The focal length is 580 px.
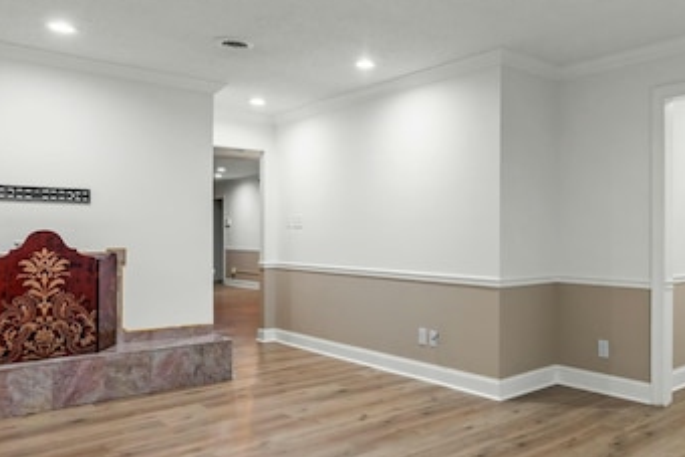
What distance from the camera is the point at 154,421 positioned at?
13.2 ft

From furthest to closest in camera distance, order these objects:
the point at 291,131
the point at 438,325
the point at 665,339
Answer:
the point at 291,131 → the point at 438,325 → the point at 665,339

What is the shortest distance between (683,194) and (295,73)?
3428 millimetres

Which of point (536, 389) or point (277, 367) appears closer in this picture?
point (536, 389)

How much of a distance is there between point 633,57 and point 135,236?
425 cm

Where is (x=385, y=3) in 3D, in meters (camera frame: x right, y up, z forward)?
(0.28, 1.33, 3.50)

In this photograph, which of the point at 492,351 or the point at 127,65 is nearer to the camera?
the point at 492,351

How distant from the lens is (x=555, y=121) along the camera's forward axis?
463 cm

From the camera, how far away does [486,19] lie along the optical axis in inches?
144

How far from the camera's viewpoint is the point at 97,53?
16.0 ft

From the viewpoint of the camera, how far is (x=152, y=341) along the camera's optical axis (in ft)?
17.1

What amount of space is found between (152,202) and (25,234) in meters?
0.95

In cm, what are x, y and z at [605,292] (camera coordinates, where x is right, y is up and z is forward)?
(207, -51, 426)

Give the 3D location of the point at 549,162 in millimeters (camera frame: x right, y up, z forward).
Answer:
(1703, 543, 4573)

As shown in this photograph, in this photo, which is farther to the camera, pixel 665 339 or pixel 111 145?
pixel 111 145

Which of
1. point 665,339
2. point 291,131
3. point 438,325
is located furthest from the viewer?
point 291,131

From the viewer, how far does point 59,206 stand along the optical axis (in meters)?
4.98

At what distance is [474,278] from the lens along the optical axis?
4.39 metres

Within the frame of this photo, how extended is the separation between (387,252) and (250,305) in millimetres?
5936

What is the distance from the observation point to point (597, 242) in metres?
4.33

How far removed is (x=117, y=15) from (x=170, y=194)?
1766 millimetres

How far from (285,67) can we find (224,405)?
2707 millimetres

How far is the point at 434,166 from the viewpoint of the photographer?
15.7ft
